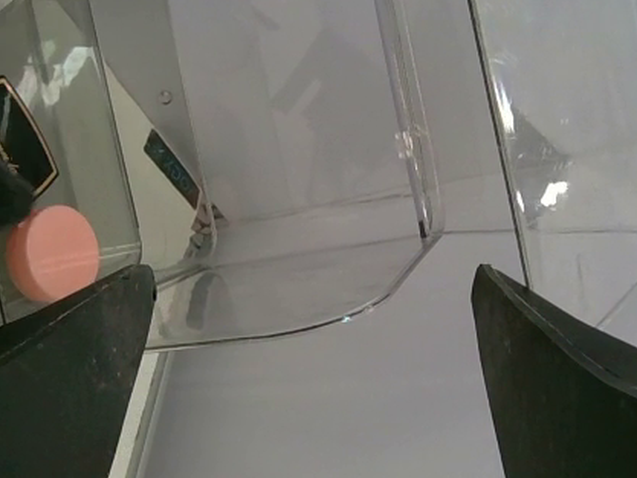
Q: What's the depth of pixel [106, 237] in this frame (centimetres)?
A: 41.1
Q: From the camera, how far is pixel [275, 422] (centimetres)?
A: 59.3
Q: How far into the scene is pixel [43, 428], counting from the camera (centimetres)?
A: 9.8
